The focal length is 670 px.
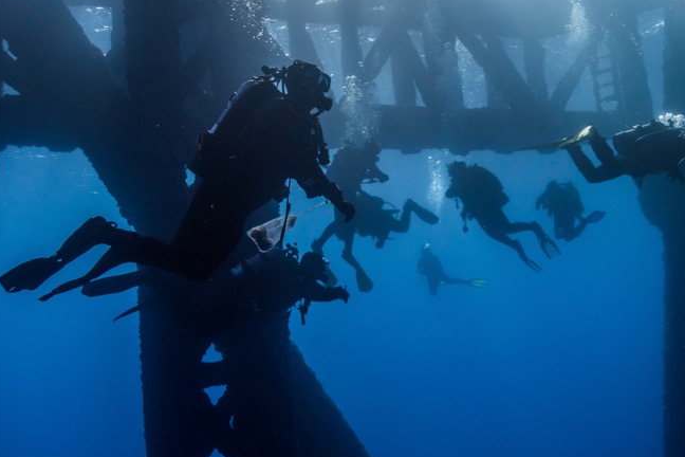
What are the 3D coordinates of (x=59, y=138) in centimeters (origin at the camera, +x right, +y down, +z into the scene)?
(-255, -84, 660)

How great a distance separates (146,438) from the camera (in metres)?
6.02

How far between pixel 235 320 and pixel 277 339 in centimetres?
78

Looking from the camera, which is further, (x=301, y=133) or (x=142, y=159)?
(x=142, y=159)

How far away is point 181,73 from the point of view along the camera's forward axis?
5217 mm

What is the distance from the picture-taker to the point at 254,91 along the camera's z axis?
3627 mm

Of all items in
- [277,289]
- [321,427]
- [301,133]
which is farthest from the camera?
[321,427]

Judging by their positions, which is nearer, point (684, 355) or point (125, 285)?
point (125, 285)

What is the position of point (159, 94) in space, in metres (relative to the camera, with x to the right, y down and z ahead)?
(-1.32, -0.99, 5.17)

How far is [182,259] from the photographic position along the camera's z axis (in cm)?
373

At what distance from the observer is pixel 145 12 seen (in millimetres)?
5204

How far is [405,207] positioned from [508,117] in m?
1.67

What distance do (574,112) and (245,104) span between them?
6076 mm

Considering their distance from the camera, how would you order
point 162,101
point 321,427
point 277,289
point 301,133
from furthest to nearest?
point 321,427 → point 162,101 → point 277,289 → point 301,133

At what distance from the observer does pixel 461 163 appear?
798cm

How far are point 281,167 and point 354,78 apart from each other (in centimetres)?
424

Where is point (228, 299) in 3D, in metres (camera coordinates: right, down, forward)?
(-0.68, 0.44, 4.27)

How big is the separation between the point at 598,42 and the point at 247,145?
21.3 ft

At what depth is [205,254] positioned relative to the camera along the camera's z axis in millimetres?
3723

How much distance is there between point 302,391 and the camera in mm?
6458

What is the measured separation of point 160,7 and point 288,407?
3065 mm

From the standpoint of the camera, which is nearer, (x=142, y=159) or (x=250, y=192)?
(x=250, y=192)

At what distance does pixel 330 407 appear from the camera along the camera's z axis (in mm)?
6579
